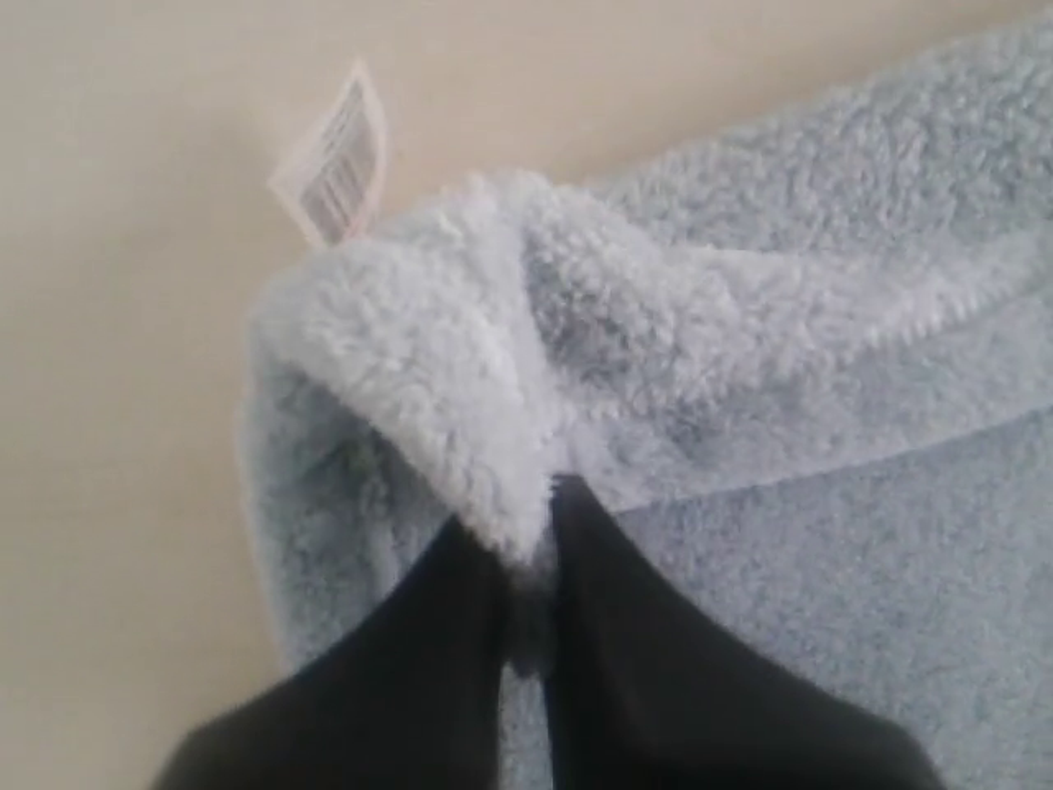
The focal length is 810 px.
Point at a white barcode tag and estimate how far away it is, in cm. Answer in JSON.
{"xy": [339, 157], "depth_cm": 14.9}
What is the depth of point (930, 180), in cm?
14.1
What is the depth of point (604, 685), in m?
0.06
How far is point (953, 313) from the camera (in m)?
0.14
